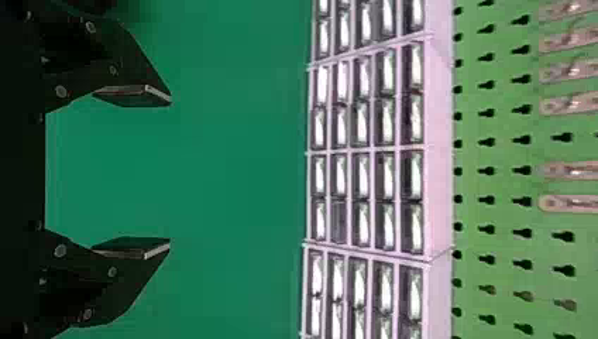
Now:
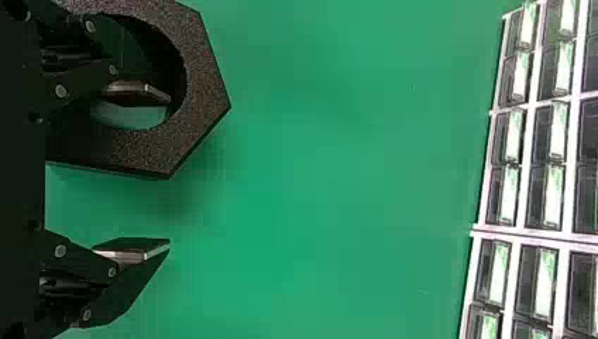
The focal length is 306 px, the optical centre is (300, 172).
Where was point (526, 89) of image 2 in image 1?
out of view
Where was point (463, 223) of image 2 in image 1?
[301, 62]
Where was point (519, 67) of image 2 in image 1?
out of view
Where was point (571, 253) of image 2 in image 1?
[353, 60]
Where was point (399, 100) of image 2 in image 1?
out of view
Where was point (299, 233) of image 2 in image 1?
[186, 62]
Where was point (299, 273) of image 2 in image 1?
[192, 87]
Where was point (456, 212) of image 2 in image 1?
[295, 54]
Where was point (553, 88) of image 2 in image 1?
out of view
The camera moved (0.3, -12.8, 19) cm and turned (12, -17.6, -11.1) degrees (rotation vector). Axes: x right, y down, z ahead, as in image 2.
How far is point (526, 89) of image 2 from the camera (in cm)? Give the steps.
Match in image 1: out of view, so can't triangulate
Depth by eye ≈ 38.4 cm
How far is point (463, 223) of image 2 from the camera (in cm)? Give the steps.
Match in image 1: (301, 62)
Lens distortion: small
With the camera's turn undone = (301, 62) rotated by (-12, 17.6, 11.1) degrees = (411, 138)
Shift in y = 138 - 223 = -85 px
Pixels from centre = 138 - 172 = -34 px
Depth = (focal length * move down - pixels from centre * move ahead) / shift = (306 * (-12.8) - (-34) * 19) / (-85) = (-3916.8 - (-646)) / (-85) = -3270.8 / (-85) = 38.5 cm
